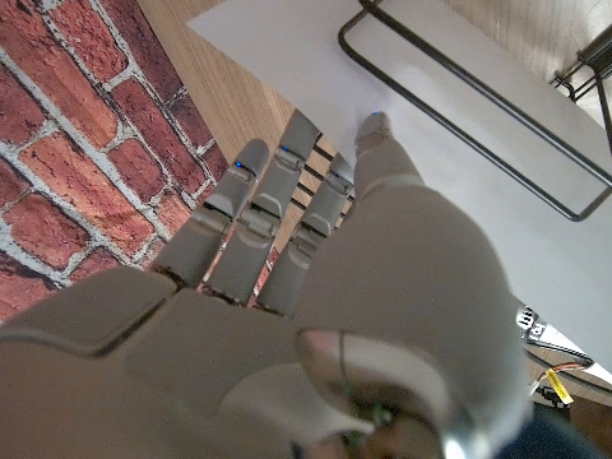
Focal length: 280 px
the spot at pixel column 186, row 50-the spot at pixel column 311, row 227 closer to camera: spot at pixel column 311, row 227
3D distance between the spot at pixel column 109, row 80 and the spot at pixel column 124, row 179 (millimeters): 126
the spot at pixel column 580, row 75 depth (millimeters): 269
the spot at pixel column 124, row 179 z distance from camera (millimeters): 411
